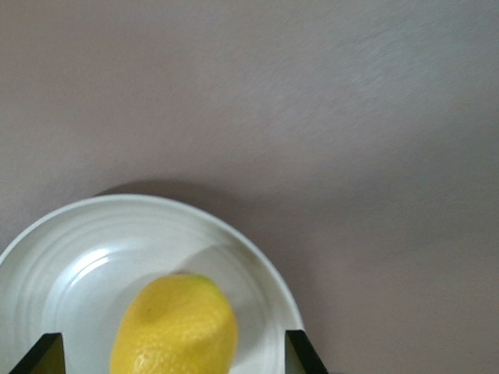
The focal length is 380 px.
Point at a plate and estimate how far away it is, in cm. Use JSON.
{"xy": [67, 278], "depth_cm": 23.5}
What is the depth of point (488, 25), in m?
0.194
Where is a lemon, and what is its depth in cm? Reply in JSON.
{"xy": [175, 344], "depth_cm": 18.1}
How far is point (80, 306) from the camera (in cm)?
23.8
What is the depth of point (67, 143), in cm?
23.0
